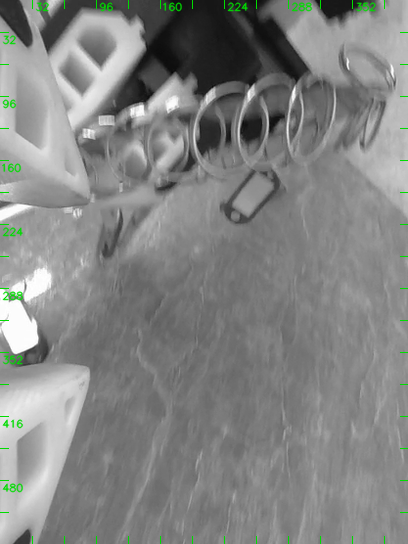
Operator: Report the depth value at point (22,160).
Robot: 6.4 cm
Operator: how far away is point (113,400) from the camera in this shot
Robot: 22.9 cm
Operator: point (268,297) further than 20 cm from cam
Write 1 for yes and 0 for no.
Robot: 1
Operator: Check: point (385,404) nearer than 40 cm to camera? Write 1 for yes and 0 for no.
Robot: 1
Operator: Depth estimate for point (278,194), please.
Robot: 44.2 cm
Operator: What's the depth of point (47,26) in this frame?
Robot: 12.1 cm
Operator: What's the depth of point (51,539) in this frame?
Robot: 17.9 cm
